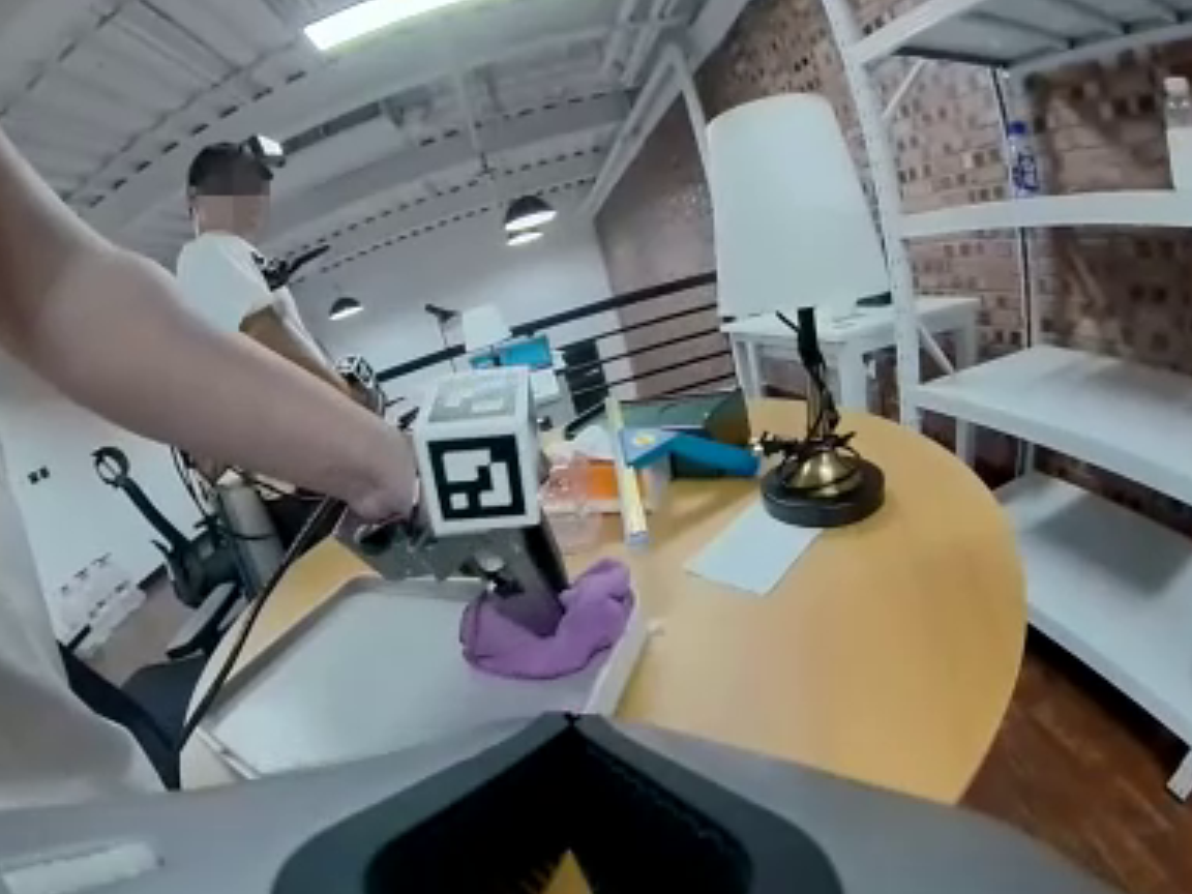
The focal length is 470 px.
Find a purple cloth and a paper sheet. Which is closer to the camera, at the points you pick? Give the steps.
Purple cloth: pixel (597, 603), depth ≈ 34.1 cm
Paper sheet: pixel (749, 557), depth ≈ 40.1 cm
Depths: 34.1 < 40.1
Answer: purple cloth
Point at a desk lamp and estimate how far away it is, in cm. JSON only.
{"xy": [796, 234], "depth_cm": 31.3}
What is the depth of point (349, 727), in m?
0.324
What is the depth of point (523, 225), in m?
3.589
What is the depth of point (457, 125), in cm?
302.9
